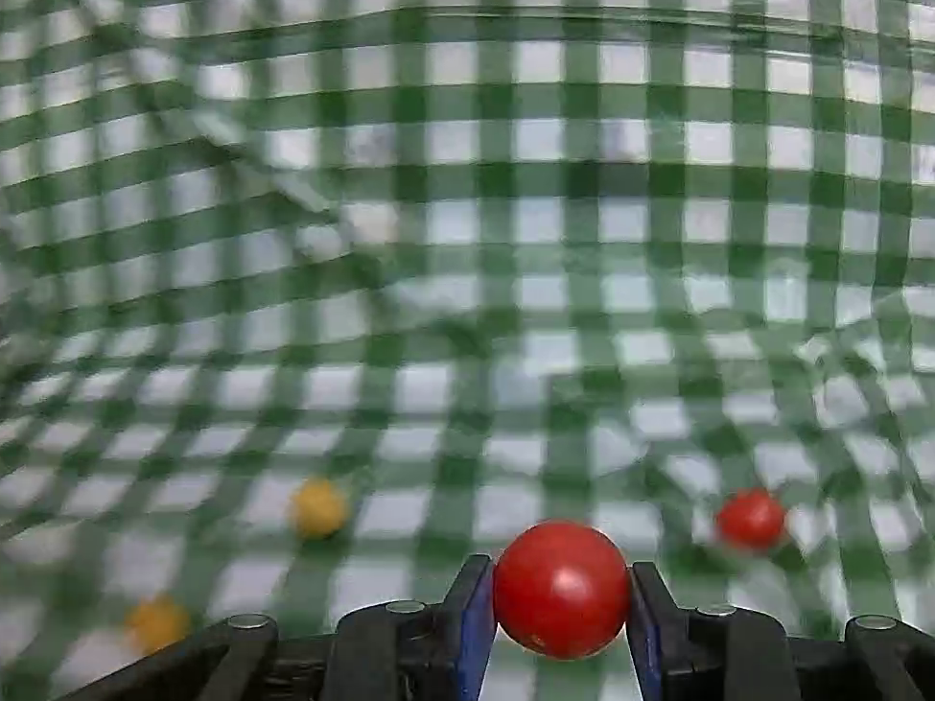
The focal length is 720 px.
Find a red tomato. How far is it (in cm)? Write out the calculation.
Location: (560, 581)
Endpoints: (561, 521), (561, 658)
Span in the image = 658 - 521 = 137 px
Actual span ≈ 2.7 cm
Depth = focal length * actual span / span in the image = 720 * 2.7 / 137 = 14.2 cm
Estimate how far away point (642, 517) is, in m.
0.356
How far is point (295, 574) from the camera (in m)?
0.315
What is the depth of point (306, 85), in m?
0.466
